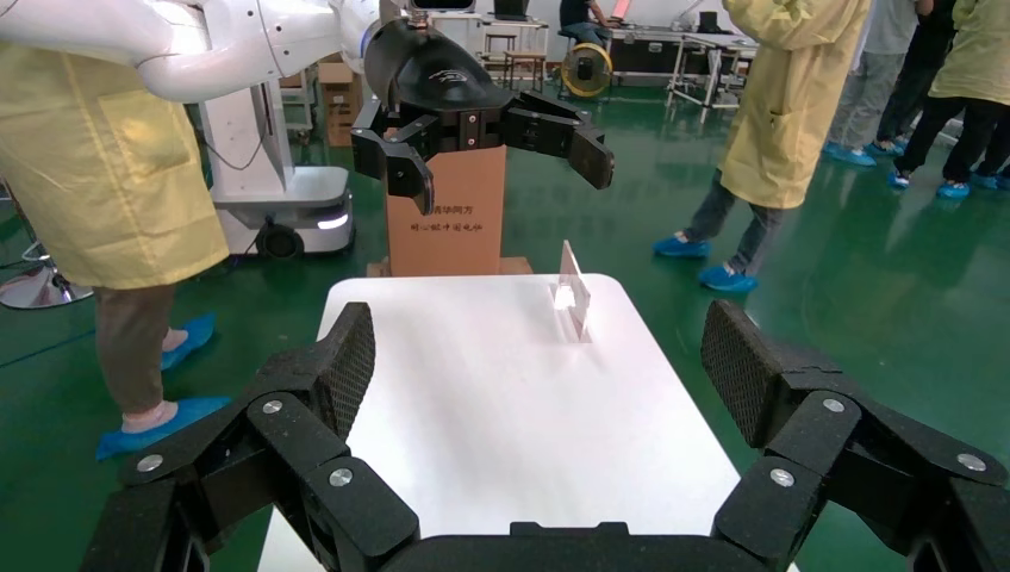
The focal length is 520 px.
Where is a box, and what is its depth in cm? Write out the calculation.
Pixel: (447, 243)
Edge pixels: (386, 212), (503, 210)
Span in the image = √((503 - 386)² + (212 - 210)²) = 117 px
True span ≈ 35.6 cm
Distance from the camera = focal length · true span / span in the image = 520 · 35.6 / 117 = 158.2 cm
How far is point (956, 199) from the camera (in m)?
3.163
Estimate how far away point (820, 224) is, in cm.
289.4
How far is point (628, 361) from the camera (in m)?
0.816
